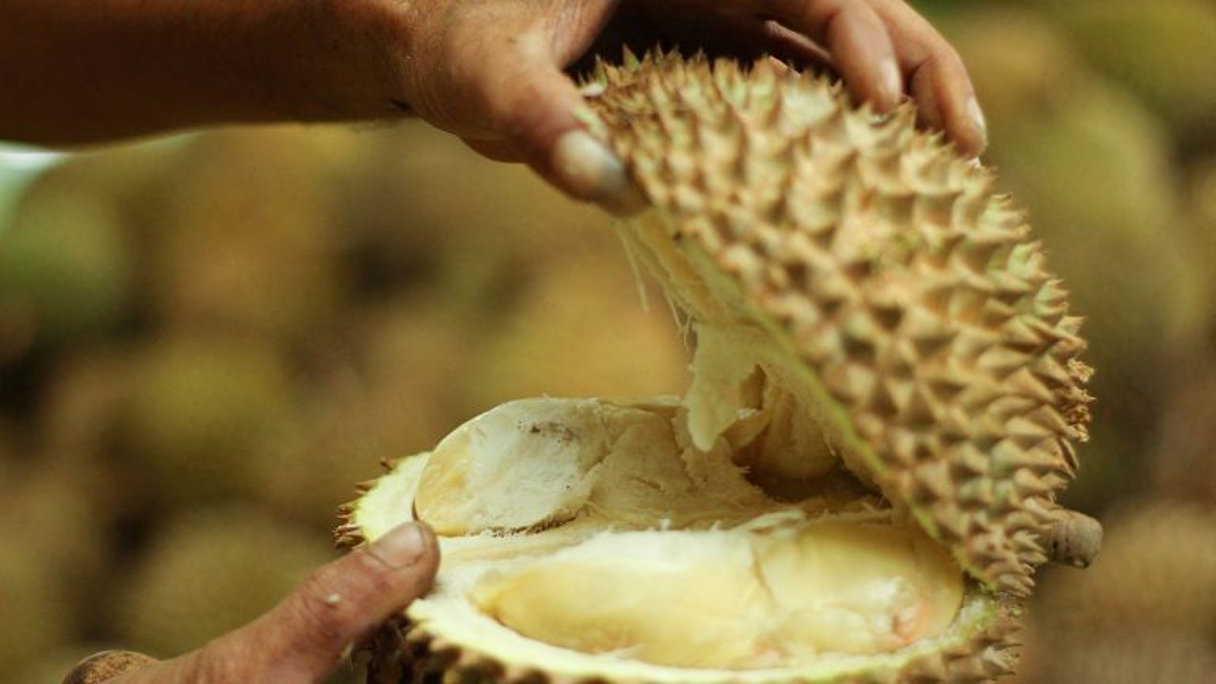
What is the distance between the camera and the durian shell half near (865, 287)? Use a full sentence. The distance between the lens and the durian shell half near (865, 287) is 0.582 metres.
The surface at (635, 505) or the surface at (844, 398), which one's closer? Use a full sentence. The surface at (844, 398) and the surface at (635, 505) differ in depth, and the closer of them is the surface at (844, 398).
Is the surface at (589, 174) nearer than 1 metre to the camera or not? (Y/N) Y
What's the depth of the surface at (972, 439) in this frame? Use a full sentence. Relative to the camera, the surface at (972, 439) sits at a depth of 0.590 metres.
